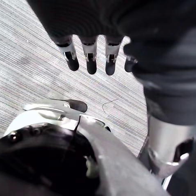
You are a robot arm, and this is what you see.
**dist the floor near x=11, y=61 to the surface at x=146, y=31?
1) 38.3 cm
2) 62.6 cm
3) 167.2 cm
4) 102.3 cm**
2

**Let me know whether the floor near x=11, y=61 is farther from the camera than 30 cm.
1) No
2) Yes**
2

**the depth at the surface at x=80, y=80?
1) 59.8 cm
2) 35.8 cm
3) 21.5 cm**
1

